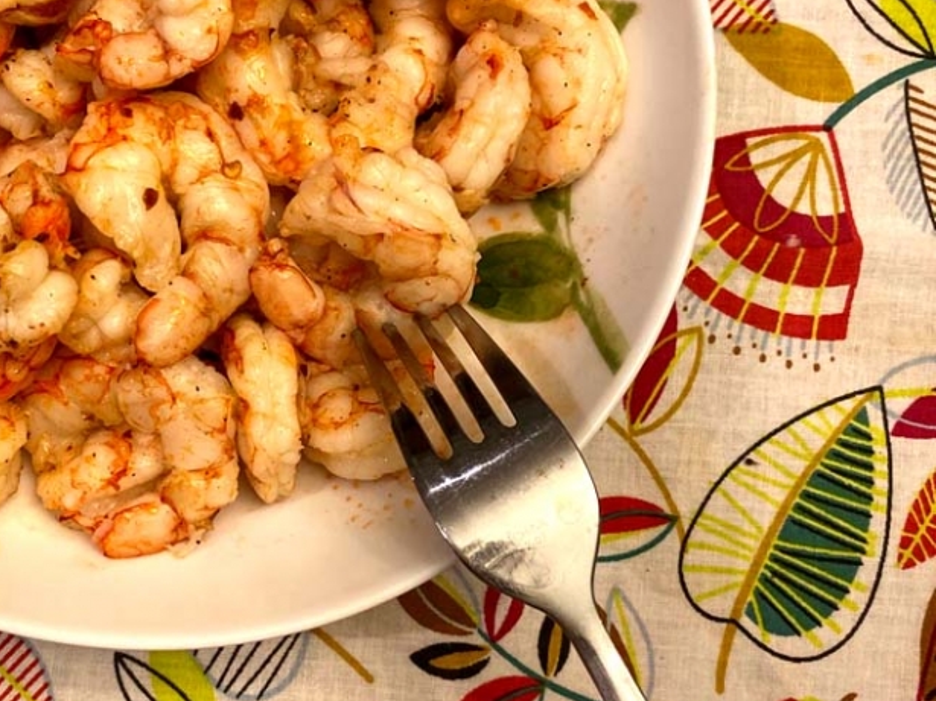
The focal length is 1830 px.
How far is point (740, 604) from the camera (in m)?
0.366
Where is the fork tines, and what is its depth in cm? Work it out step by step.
Location: (442, 380)
Endpoints: (356, 335), (515, 418)
Size in the image = √((515 − 356)² + (418 − 335)²) = 179 px
Actual size ≈ 3.3 cm
Distance from the camera = focal length × actual size / size in the image = 1830 × 3.3 / 179 = 33.7 cm
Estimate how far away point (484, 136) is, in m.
0.329
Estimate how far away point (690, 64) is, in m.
0.332
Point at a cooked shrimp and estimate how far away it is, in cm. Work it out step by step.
Location: (145, 222)
Endpoints: (139, 101), (207, 335)
Size in the image = √((207 − 139)² + (335 − 101)²) = 244 px
Actual size ≈ 4.5 cm
Distance from the camera = focal length × actual size / size in the image = 1830 × 4.5 / 244 = 33.8 cm
